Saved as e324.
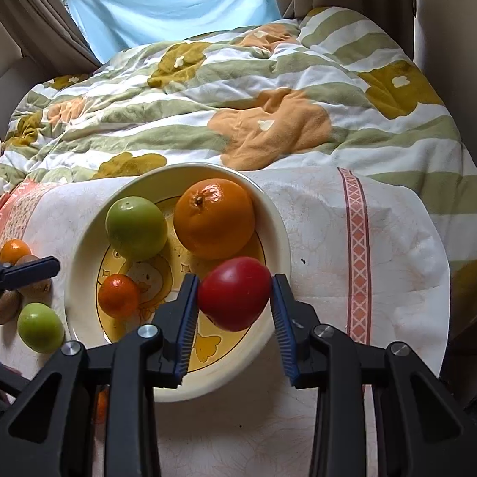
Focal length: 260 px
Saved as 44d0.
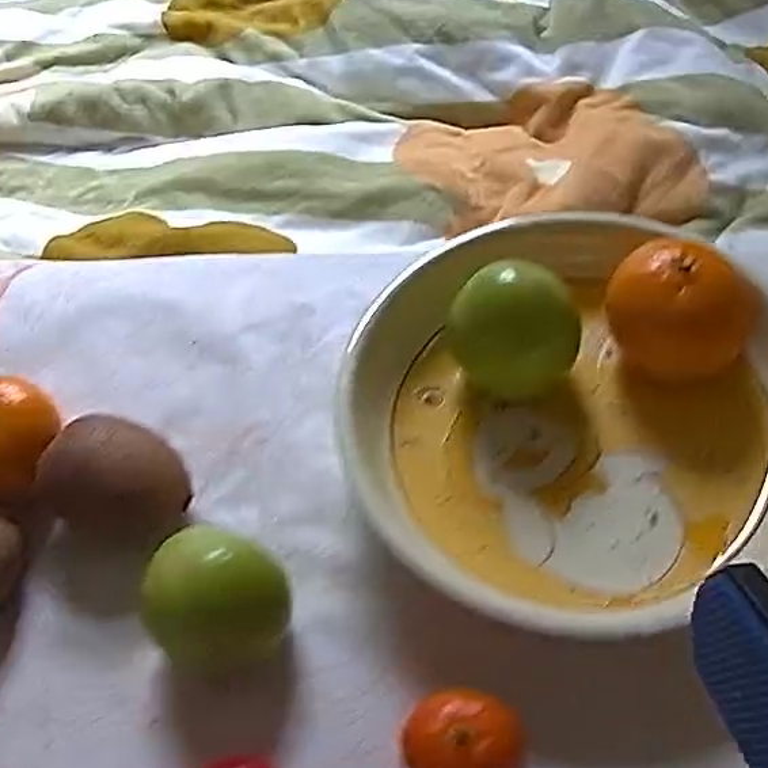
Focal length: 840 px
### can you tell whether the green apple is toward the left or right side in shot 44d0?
left

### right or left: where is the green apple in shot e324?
left

